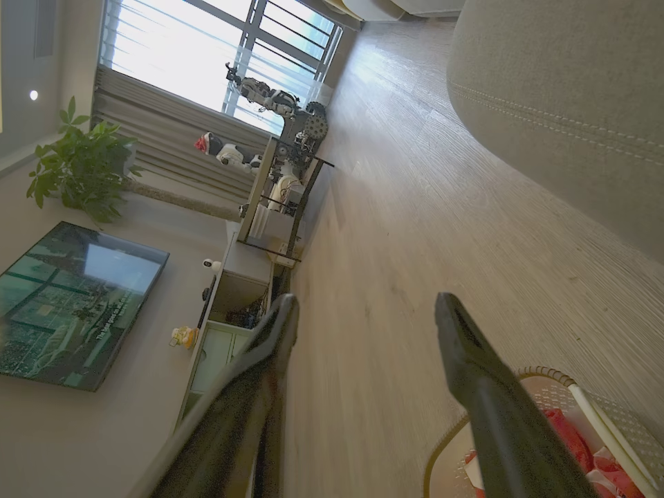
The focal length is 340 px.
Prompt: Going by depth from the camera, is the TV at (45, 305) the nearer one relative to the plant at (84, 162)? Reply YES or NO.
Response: YES

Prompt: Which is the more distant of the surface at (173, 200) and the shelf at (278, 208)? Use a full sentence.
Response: Of the surface at (173, 200) and the shelf at (278, 208), the one with the larger depth is the surface at (173, 200).

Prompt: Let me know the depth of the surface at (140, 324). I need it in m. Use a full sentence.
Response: Looking through the camera, the surface at (140, 324) is about 2.446 metres away.

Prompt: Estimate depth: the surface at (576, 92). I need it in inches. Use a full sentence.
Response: The depth of the surface at (576, 92) is 10.1 inches.

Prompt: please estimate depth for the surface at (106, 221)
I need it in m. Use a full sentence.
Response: The surface at (106, 221) sits 3.196 metres from the camera.

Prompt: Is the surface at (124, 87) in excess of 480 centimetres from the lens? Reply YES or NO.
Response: NO

